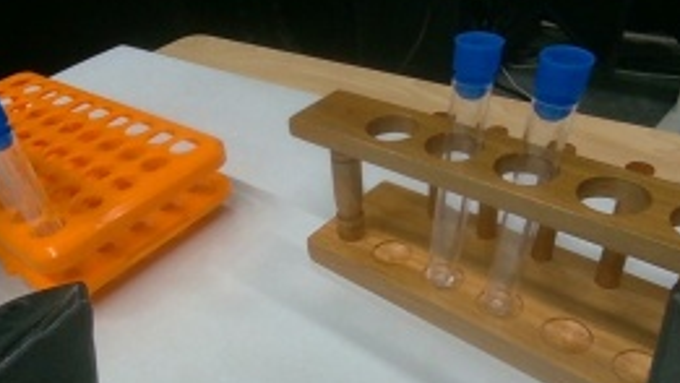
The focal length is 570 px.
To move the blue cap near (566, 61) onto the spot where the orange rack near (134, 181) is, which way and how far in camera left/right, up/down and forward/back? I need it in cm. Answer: left: 17.6 / down: 1.6 / forward: 13.2
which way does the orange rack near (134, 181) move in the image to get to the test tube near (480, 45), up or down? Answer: up
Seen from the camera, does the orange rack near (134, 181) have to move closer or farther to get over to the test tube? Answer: closer
